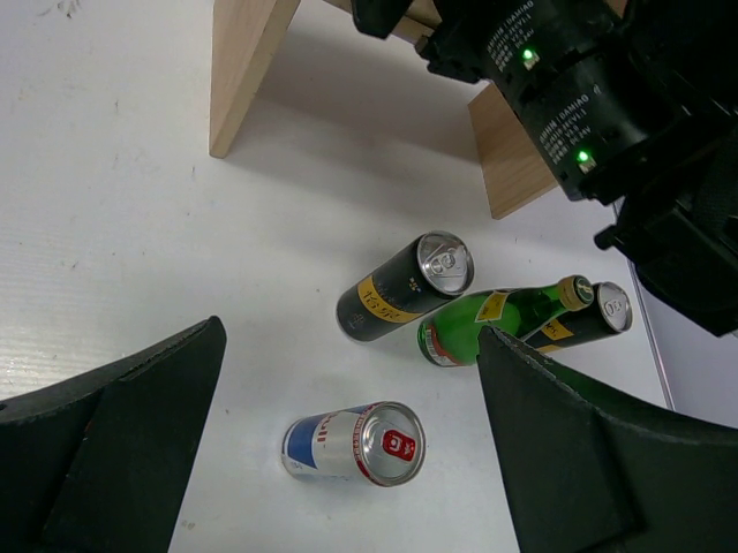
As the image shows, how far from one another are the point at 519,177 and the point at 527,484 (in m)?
0.55

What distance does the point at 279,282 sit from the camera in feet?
1.41

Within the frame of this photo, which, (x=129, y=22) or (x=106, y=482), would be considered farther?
(x=129, y=22)

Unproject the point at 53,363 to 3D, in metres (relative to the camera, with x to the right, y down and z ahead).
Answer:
(-0.223, 0.060, 0.317)

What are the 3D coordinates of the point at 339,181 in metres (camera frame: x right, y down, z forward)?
(-0.031, -0.110, 0.508)

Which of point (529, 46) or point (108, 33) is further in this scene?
point (108, 33)

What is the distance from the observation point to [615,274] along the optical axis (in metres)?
0.75

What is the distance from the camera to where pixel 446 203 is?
590 mm

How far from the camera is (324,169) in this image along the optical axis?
0.50 metres

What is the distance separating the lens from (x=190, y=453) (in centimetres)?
12.5

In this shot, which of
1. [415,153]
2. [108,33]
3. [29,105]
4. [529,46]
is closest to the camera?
[529,46]

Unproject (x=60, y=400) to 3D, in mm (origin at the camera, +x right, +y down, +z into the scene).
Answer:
(-55, 22, 80)

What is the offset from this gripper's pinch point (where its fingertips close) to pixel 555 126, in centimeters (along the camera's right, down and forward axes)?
(9.5, -9.0, 6.3)

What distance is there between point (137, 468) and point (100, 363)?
0.28m

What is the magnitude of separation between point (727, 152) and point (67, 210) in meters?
0.42

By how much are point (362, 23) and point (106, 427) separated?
0.23 meters

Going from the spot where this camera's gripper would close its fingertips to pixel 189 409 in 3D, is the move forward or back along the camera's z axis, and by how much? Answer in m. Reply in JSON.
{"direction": "back", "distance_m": 0.027}

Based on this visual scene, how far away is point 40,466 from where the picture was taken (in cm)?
6.7

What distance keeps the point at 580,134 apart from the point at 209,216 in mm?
321

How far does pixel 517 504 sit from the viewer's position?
0.364 ft

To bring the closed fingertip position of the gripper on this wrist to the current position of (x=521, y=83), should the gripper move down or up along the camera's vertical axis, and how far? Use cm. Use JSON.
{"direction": "up", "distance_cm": 11.5}

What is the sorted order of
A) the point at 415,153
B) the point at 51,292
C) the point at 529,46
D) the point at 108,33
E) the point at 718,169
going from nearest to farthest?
the point at 718,169 → the point at 529,46 → the point at 51,292 → the point at 108,33 → the point at 415,153

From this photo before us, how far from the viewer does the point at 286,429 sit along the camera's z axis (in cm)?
38.8

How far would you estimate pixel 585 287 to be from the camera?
0.36 m

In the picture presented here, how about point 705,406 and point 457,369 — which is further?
point 705,406

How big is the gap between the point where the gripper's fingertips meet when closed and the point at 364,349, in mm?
309

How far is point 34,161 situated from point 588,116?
0.39 m
